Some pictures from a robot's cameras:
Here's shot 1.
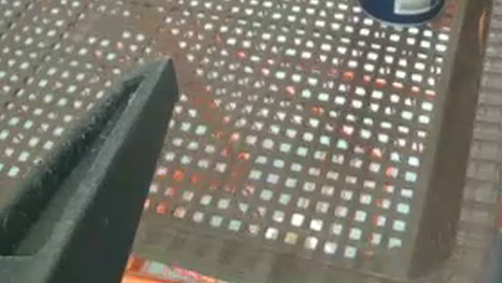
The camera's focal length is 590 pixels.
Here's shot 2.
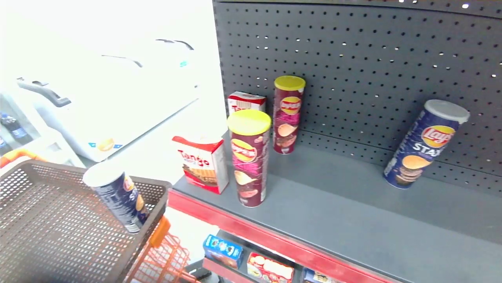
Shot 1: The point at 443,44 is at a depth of 39.6 centimeters.
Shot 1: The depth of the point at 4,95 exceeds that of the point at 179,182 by 6.2 centimeters.
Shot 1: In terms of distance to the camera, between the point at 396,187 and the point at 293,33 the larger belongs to the point at 293,33.
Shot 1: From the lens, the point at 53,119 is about 39.9 centimeters away.
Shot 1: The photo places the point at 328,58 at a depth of 40.4 centimeters.
